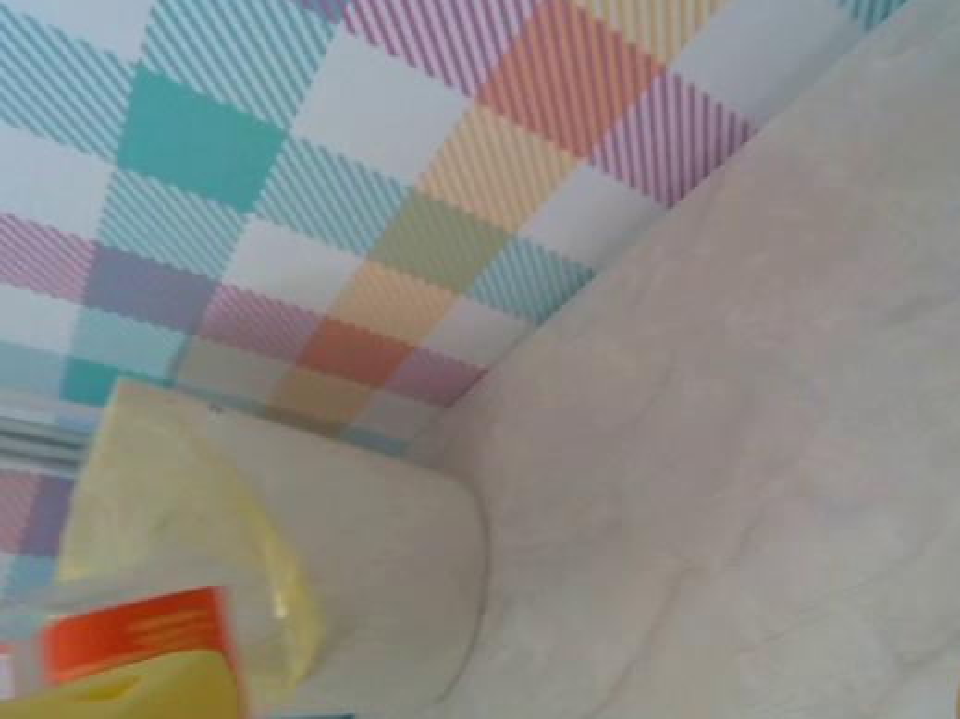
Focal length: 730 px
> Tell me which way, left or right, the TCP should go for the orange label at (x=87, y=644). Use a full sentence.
In this image, the orange label at (x=87, y=644) sits on the gripper's left.
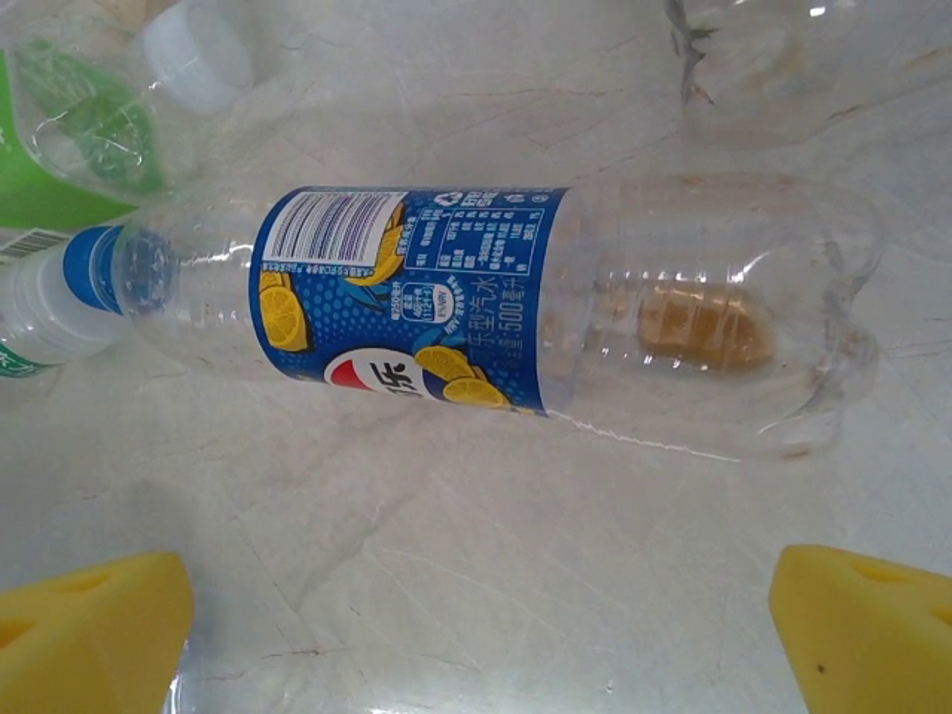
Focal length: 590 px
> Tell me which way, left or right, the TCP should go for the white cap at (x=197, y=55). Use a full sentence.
In this image, the white cap at (x=197, y=55) sits on the gripper's left.
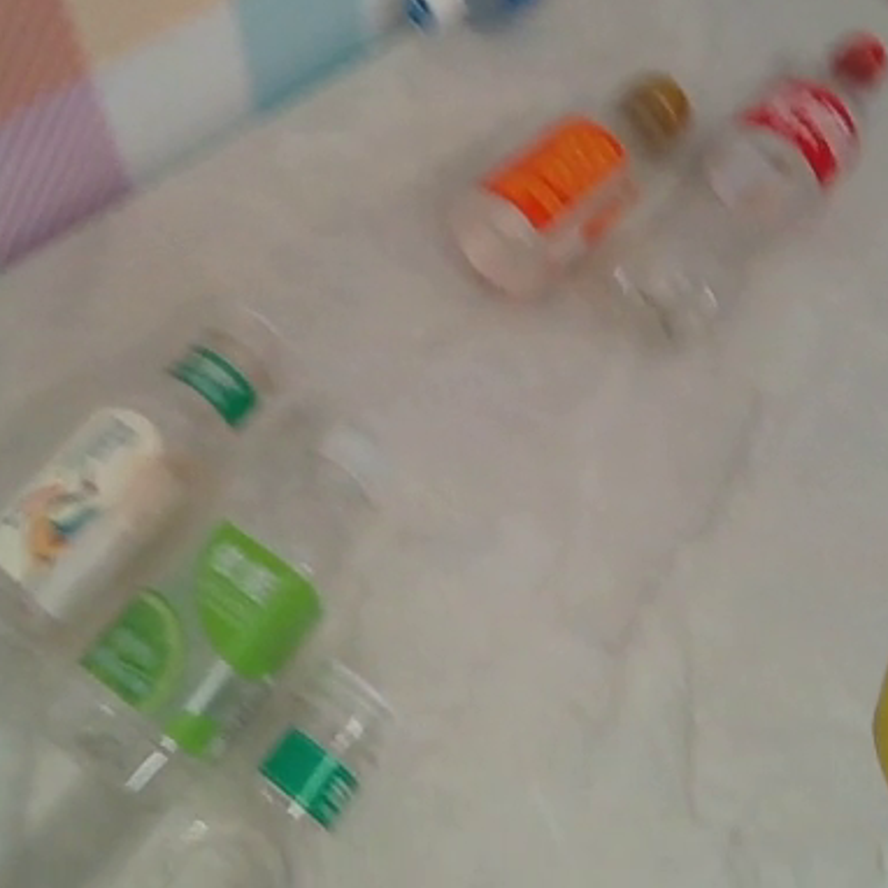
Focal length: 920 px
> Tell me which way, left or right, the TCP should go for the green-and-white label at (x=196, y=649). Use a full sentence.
In this image, the green-and-white label at (x=196, y=649) sits on the gripper's left.
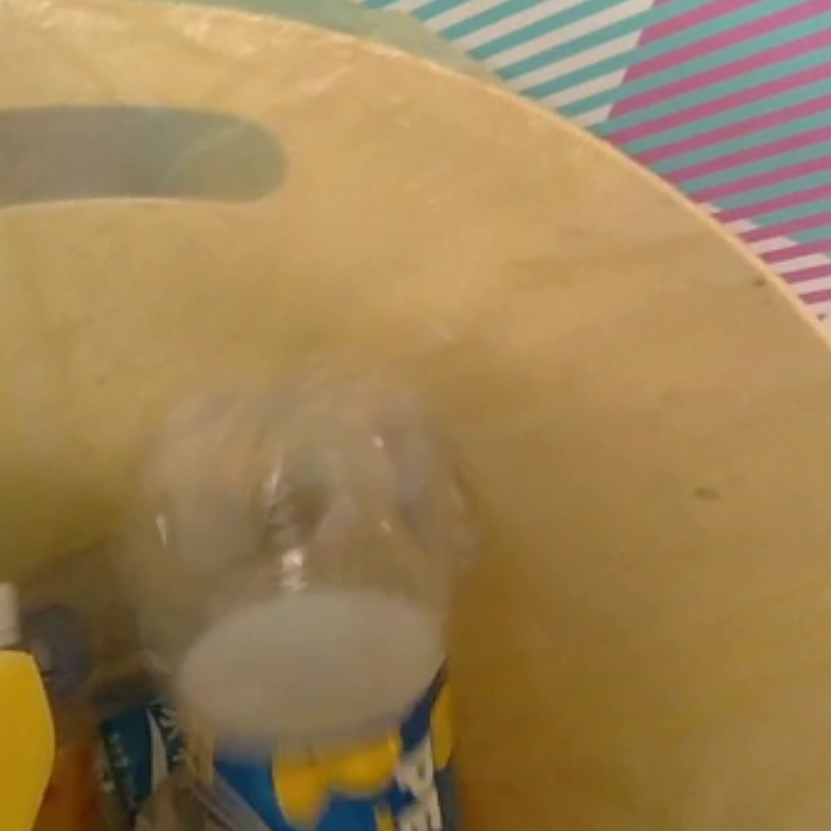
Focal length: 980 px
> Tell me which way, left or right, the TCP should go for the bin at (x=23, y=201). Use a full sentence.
In this image, the bin at (x=23, y=201) sits on the gripper's left.
